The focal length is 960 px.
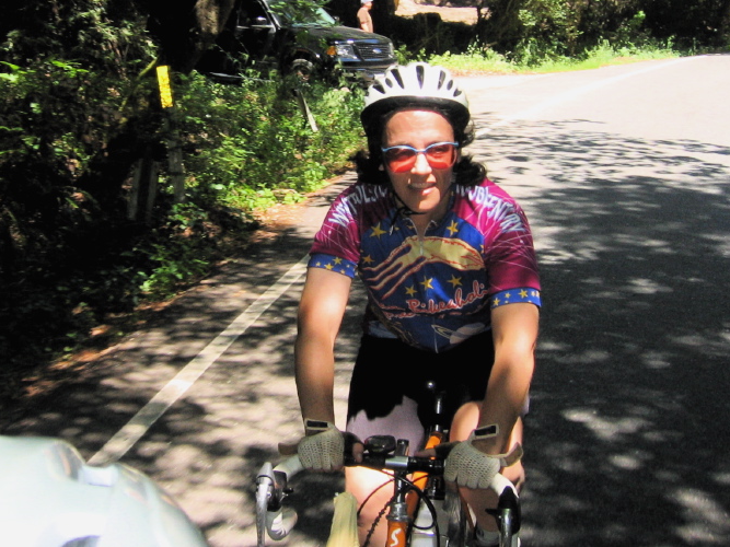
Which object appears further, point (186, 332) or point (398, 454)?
point (186, 332)

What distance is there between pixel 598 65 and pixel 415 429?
112ft

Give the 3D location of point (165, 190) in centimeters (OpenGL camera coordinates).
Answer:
(-202, 84, -975)

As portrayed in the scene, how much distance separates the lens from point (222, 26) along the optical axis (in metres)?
9.38

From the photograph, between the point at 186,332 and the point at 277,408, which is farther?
the point at 186,332

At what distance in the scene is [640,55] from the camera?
40.4 m

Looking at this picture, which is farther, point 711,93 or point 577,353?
point 711,93

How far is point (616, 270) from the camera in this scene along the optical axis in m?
8.11

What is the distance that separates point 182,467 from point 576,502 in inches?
75.8

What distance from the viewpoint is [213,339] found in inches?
267

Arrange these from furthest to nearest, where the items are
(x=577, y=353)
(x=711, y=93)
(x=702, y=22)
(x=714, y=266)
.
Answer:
(x=702, y=22) → (x=711, y=93) → (x=714, y=266) → (x=577, y=353)

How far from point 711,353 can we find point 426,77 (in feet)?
13.6

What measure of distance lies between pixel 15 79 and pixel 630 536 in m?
5.92

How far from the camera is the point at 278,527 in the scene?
234 cm

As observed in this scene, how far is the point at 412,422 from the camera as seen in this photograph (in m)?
2.93

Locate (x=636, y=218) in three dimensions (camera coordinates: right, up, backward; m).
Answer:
(2.85, 0.58, -10.06)

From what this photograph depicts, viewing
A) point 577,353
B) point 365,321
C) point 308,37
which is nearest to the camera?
point 365,321

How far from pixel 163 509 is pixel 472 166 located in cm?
161

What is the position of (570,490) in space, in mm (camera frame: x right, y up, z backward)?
(961, -1014, -4480)

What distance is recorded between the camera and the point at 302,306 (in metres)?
2.89

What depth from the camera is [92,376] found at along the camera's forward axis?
20.2ft

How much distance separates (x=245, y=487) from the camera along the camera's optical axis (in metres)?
4.58

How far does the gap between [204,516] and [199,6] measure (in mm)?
5924
